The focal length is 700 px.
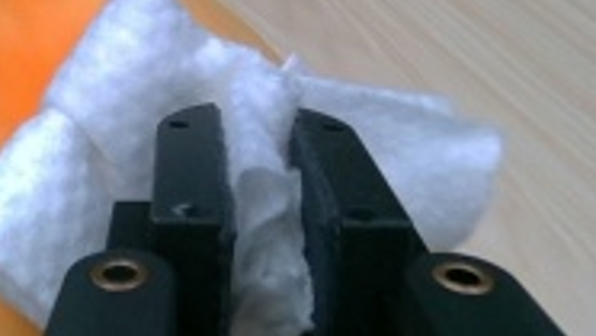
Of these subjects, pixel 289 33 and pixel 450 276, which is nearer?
pixel 450 276

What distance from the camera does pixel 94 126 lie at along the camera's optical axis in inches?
3.22

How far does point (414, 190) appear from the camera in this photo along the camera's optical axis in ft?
0.344

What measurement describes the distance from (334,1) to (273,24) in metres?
0.036

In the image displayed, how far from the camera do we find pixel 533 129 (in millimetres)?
288

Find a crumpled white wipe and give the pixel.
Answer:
(142, 161)

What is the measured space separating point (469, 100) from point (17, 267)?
0.246 m

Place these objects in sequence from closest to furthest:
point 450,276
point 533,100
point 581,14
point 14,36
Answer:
1. point 450,276
2. point 14,36
3. point 533,100
4. point 581,14

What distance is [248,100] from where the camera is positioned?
0.094 m

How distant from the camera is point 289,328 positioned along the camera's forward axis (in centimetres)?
8.4

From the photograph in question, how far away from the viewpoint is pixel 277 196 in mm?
88

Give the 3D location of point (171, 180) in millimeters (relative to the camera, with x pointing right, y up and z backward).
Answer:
(-14, -1, -74)

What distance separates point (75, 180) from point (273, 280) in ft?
0.085

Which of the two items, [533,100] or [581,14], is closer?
[533,100]

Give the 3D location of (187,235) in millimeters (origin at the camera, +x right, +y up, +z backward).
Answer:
(-11, -7, -68)

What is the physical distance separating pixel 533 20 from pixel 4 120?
0.296 m

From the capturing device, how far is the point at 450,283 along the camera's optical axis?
7.0cm

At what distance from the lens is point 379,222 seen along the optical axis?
2.91 inches
